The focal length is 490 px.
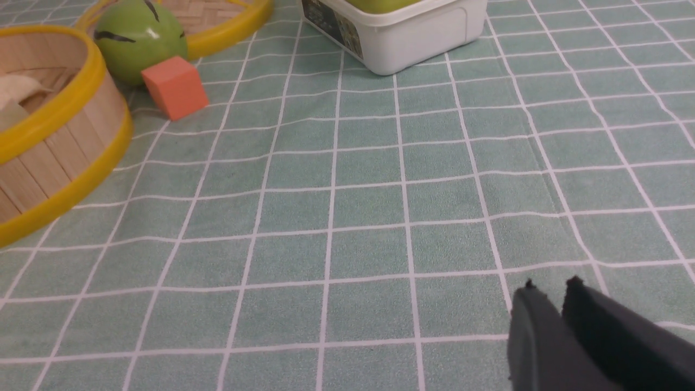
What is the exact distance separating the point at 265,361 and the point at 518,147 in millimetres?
222

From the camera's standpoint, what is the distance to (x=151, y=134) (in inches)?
16.20

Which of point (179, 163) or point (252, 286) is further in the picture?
point (179, 163)

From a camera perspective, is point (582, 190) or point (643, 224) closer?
point (643, 224)

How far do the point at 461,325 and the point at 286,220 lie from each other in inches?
5.18

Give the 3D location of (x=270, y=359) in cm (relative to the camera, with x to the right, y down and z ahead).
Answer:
(-4.4, 7.8, 24.9)

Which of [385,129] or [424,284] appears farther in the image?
[385,129]

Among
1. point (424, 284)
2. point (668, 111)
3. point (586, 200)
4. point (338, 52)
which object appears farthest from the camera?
point (338, 52)

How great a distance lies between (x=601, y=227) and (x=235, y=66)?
36.2cm

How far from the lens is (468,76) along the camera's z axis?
1.377ft

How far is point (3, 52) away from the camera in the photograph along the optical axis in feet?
1.446

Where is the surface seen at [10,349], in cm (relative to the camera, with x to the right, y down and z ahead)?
(-19.2, 8.0, 27.1)

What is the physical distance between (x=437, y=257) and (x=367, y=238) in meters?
0.045

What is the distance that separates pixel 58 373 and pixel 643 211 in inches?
13.24

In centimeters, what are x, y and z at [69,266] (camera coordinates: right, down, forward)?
(-18.2, 3.9, 31.3)

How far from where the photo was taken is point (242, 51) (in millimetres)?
508

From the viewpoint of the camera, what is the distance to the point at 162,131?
0.413 m

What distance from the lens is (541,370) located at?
8.0 cm

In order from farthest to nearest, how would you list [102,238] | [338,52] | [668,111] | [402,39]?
[338,52]
[402,39]
[668,111]
[102,238]

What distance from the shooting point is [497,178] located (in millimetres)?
326

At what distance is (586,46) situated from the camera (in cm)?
43.1

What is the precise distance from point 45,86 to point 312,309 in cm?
34.8

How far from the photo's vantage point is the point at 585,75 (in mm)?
400
